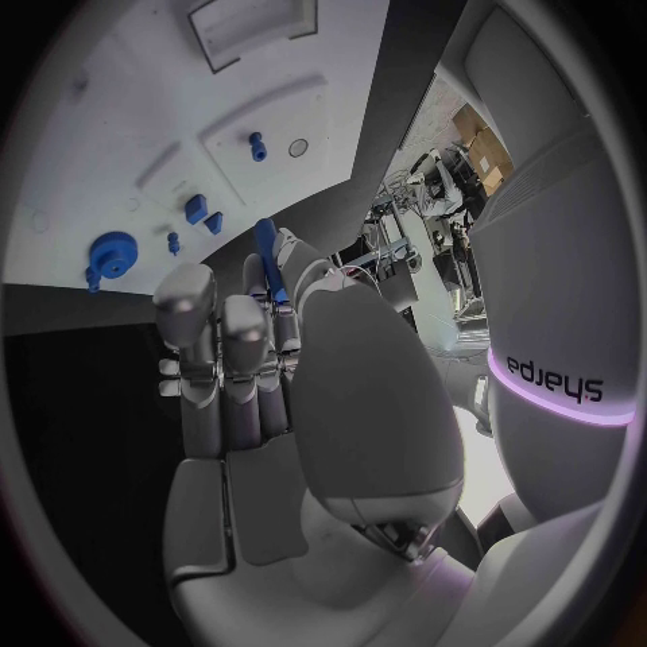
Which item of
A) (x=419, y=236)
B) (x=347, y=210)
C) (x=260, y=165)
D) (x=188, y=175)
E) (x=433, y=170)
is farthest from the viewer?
(x=419, y=236)

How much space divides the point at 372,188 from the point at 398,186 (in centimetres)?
224.4

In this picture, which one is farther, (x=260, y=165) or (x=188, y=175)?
(x=260, y=165)

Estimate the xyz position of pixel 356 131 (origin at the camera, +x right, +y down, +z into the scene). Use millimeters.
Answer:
(45, -184, 168)

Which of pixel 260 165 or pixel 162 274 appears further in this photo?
pixel 162 274

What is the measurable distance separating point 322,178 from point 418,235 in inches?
119.64

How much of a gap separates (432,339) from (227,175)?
350.0 centimetres

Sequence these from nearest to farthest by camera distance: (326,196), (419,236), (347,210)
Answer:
1. (326,196)
2. (347,210)
3. (419,236)

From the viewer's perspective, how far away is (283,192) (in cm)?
22.2

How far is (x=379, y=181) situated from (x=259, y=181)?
9.66 inches

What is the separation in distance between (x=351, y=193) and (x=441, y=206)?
7.568ft

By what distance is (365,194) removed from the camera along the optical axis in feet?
1.110

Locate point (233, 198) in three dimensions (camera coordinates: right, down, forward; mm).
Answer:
(-102, -119, 184)

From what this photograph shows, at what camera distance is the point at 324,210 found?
1.091 feet

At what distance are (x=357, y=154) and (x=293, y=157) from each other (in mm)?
109

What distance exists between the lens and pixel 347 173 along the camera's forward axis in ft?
0.797

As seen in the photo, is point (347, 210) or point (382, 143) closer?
point (382, 143)

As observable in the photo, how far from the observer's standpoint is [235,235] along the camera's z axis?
0.256 meters

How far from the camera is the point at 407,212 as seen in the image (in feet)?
8.278

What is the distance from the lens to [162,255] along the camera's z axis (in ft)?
0.612

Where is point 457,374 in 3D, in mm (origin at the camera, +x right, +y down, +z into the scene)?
(331, 98, 353)

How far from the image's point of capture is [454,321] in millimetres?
2788

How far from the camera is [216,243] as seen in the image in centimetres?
24.5
